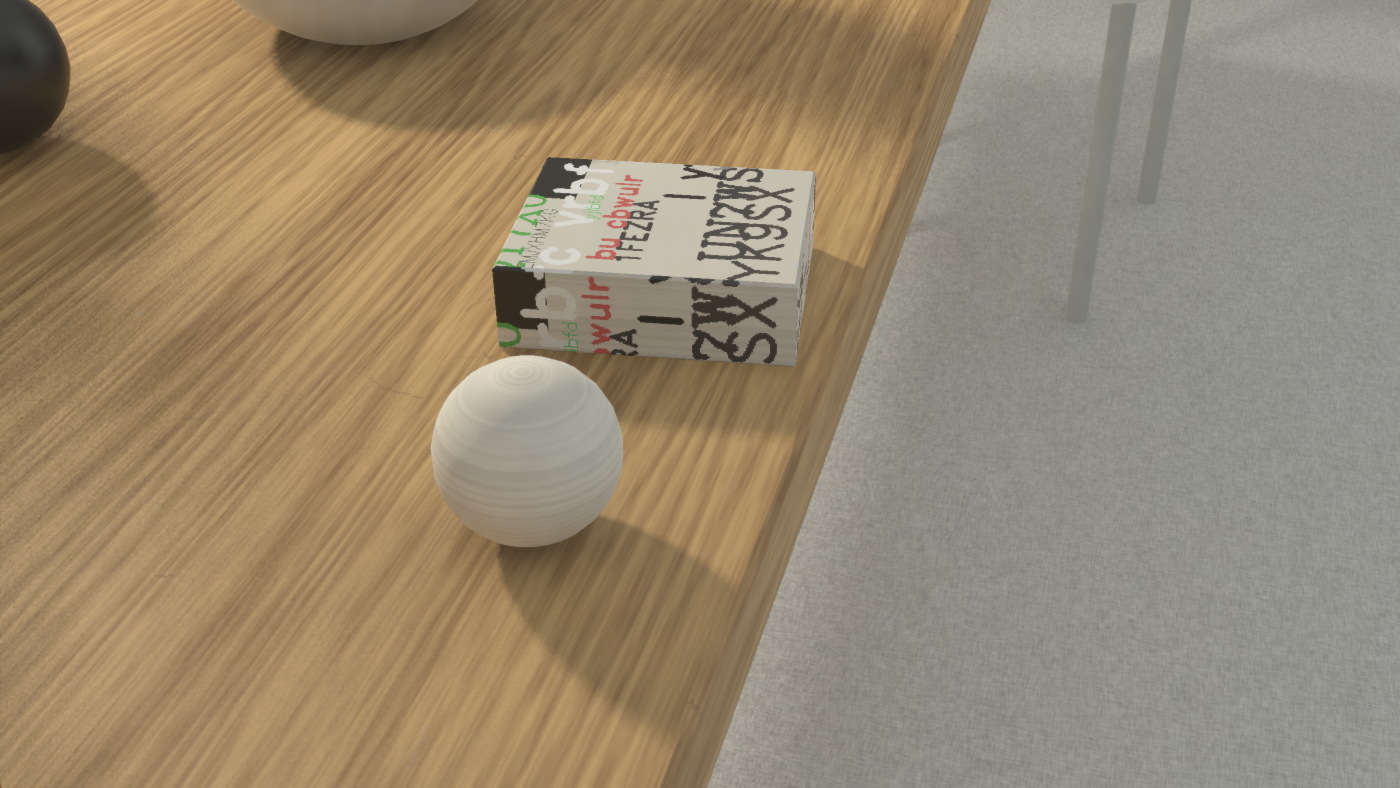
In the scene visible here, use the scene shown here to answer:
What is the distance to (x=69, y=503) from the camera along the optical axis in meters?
0.368

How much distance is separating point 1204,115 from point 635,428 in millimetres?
2397

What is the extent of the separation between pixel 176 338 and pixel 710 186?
15.5 cm

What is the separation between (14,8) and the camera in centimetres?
50.2

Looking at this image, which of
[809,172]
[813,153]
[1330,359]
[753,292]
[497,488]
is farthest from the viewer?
[1330,359]

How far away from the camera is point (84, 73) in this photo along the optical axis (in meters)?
0.586

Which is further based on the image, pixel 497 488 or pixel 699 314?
pixel 699 314

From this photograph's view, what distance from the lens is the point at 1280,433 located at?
1.830m

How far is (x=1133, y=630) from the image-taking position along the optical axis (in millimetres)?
1551

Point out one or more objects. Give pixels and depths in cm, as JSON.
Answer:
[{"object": "box", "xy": [659, 262], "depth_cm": 41.1}]

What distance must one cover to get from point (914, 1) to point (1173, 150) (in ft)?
6.411

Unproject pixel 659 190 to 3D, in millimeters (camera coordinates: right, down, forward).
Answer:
(-12, -58, 446)

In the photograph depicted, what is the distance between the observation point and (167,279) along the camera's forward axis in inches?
17.97

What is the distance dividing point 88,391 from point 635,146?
203mm

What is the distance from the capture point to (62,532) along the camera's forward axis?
35.9 centimetres

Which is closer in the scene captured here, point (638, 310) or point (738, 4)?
point (638, 310)

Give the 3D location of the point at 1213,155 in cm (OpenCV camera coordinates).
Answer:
(81.1, -37.7, 245.5)

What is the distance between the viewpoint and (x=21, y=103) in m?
0.502
